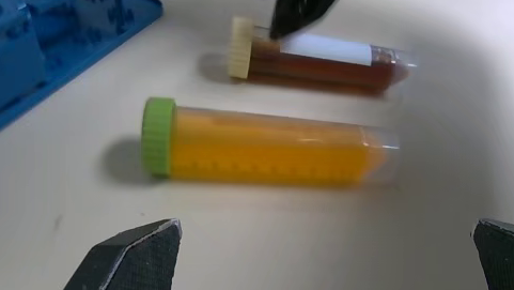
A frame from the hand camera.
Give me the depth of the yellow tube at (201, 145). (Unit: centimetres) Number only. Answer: 18.4
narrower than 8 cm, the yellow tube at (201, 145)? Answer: yes
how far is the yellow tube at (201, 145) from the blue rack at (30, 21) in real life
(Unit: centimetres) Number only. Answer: 10.6
